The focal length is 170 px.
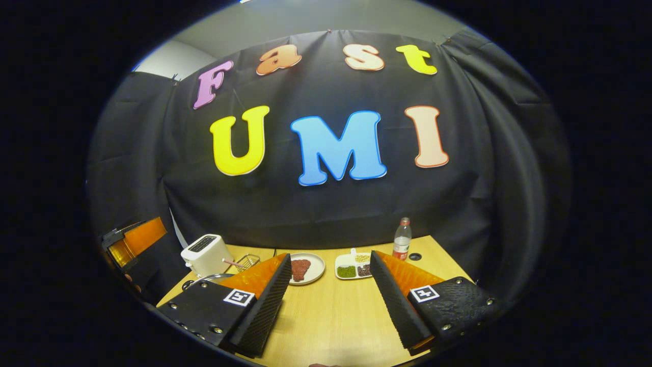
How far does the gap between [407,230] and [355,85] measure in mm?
657

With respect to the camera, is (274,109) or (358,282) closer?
(358,282)

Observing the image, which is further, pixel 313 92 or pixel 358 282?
pixel 313 92

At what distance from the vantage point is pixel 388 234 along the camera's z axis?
0.668m

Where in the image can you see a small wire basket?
(247, 262)

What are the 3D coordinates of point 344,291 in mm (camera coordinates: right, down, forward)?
(57, 389, 435)

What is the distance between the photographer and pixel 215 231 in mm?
702

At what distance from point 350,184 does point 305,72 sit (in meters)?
0.595

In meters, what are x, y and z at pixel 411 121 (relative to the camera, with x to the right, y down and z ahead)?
(0.344, -0.306, 0.545)

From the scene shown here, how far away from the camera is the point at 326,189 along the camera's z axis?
0.638 m

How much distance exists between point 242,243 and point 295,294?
1.482ft

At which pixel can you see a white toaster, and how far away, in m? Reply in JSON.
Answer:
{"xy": [205, 253], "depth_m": 0.431}

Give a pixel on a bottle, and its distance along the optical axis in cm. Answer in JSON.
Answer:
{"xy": [402, 238], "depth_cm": 48.7}

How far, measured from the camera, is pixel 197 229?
65.0 cm

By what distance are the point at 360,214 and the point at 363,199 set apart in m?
0.078

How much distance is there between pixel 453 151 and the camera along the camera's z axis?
544 millimetres

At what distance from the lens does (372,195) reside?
2.061 feet

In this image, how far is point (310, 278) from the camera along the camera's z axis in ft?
1.679

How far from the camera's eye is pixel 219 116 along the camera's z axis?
1.980ft

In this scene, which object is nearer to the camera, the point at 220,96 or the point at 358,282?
the point at 358,282
